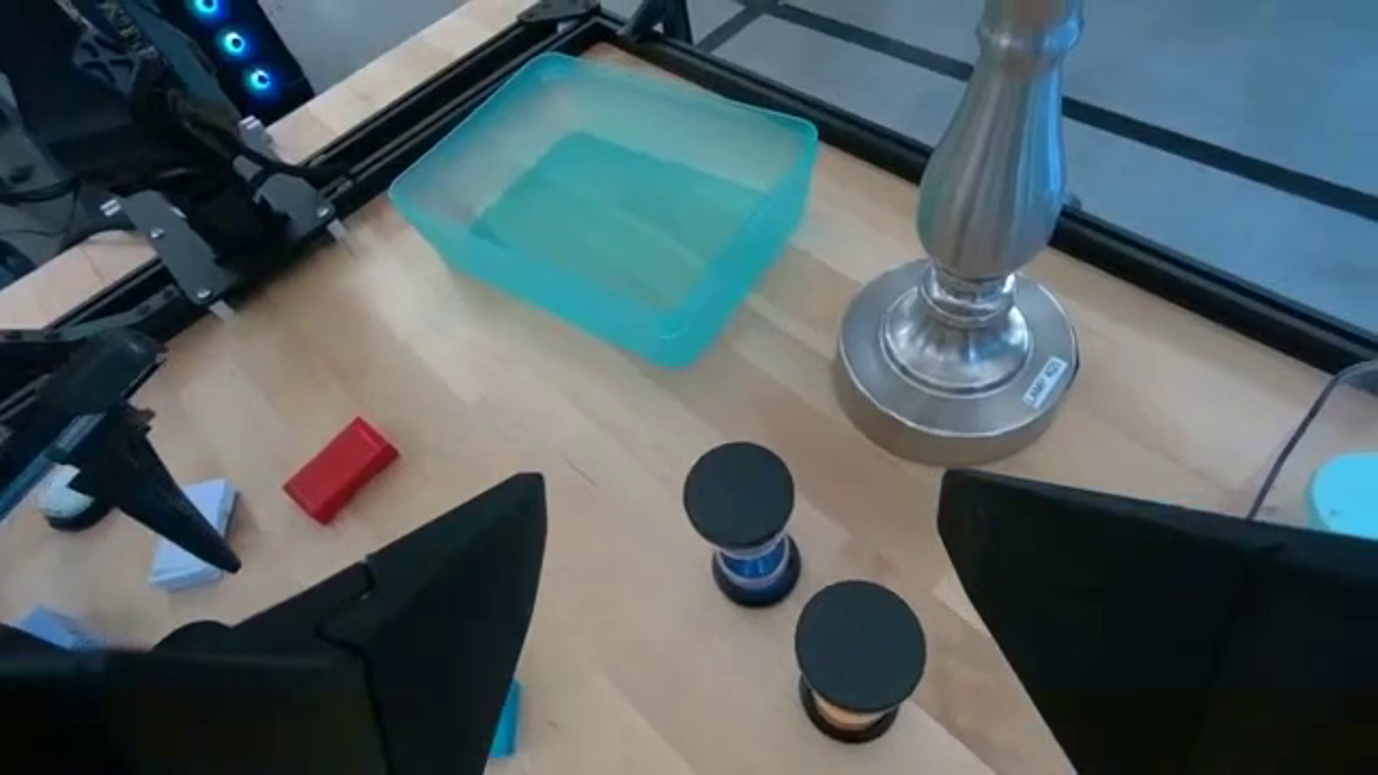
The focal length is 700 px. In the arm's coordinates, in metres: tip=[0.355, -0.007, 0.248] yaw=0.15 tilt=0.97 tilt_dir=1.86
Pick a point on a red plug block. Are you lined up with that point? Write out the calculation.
Red plug block: at (356, 455)
Spot straight below the gripper: (814, 737)
Offset right in the image ~ -0.266 m
Offset up in the image ~ 0.160 m
Image right, in the arm's axes = (cos(yaw), sin(yaw)) = (cos(0.15), sin(0.15)) = (0.989, 0.149)
Image up, in the arm's axes = (-sin(yaw), cos(yaw)) = (-0.149, 0.989)
Move = offset right * image right + offset up * image up = -0.266 * (0.989, 0.149) + 0.160 * (-0.149, 0.989) = (-0.287, 0.119) m
Target = tip + move = (0.355, -0.007) + (-0.287, 0.119) = (0.068, 0.112) m
Length of the move = sqrt((-0.287)**2 + 0.119**2) = 0.311 m
Lined up (within 0.02 m)? 0.311 >= 0.02, so no
